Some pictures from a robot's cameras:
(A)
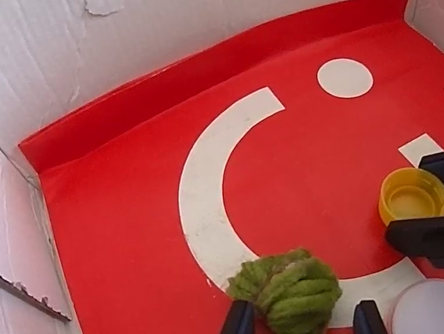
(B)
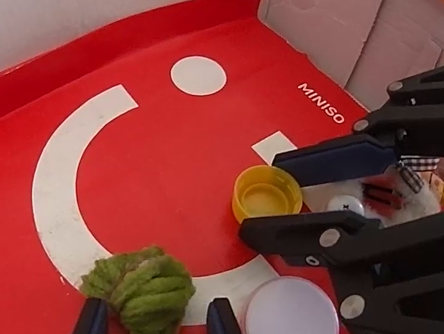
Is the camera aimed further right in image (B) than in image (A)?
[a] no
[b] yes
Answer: b
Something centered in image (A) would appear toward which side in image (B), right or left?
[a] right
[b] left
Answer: b
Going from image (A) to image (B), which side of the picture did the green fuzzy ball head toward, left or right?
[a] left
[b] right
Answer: a
